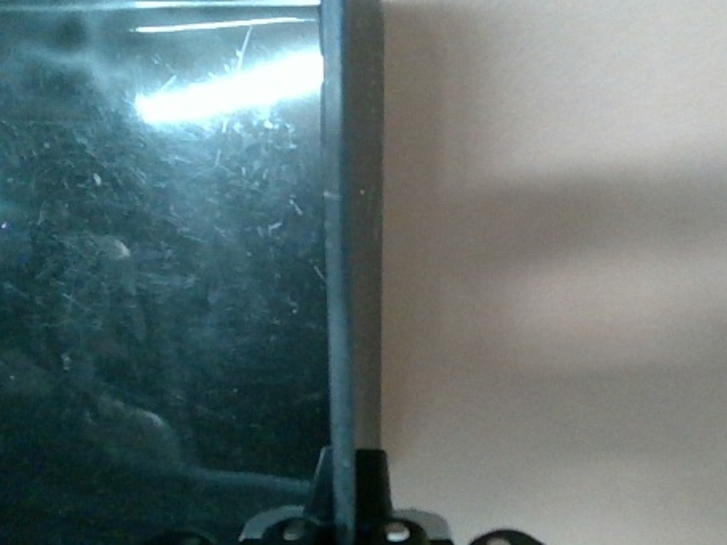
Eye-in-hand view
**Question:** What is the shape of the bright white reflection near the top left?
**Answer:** A slanted, elongated streak

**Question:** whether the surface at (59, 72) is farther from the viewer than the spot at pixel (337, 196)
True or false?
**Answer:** True

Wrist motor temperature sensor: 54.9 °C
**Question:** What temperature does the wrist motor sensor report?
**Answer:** The wrist motor sensor reports 54.9 °C.

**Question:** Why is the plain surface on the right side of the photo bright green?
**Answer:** It isn't bright green; the surface on the right is a beige or greyish-tan colour.

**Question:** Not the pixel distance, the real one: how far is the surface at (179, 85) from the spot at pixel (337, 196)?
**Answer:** 11.9 cm

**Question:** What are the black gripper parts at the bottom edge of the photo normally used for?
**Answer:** Gripping and holding objects

